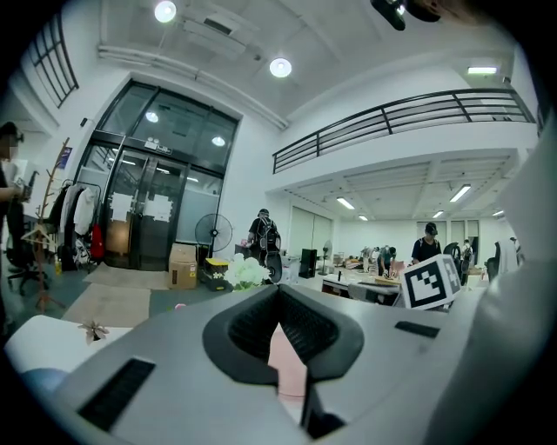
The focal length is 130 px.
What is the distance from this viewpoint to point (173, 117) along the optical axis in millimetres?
2488

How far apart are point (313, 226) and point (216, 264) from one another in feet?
16.01

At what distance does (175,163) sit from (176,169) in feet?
0.46

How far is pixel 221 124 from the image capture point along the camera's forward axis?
3.45m

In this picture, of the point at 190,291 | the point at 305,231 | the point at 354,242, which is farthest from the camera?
the point at 354,242

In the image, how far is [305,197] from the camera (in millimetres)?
5166

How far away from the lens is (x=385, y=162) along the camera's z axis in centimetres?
170.4

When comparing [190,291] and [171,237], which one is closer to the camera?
[190,291]

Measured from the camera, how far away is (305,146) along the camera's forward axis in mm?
3357

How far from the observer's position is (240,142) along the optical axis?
352.9cm

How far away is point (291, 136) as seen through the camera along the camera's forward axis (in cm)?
395.2

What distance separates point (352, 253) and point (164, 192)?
843.4cm

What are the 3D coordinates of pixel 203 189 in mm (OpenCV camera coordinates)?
(-1942, -802, 3150)

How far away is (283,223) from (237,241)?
1.80m

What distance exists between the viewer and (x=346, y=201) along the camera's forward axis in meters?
3.77

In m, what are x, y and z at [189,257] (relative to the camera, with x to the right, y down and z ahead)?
(-1.742, 0.741, 2.279)

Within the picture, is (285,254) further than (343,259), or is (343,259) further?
(343,259)
